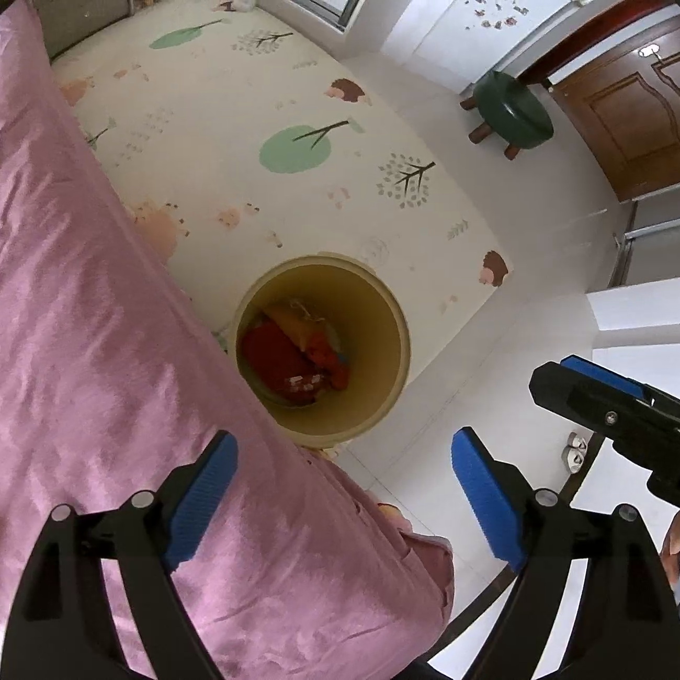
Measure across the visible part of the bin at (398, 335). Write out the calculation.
Actual size ≈ 28.6 cm
Edges: (267, 271), (381, 419)
Apparent size = √((381 - 267)² + (419 - 271)²) = 187 px
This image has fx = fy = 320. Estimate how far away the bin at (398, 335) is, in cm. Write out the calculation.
Depth = focal length × actual size / apparent size = 320 × 28.6 / 187 = 48.9 cm
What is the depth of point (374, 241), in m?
0.81
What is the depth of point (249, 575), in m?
0.18
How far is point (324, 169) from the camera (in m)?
0.77
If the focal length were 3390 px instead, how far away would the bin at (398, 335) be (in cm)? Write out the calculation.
Depth = focal length × actual size / apparent size = 3390 × 28.6 / 187 = 518.5 cm
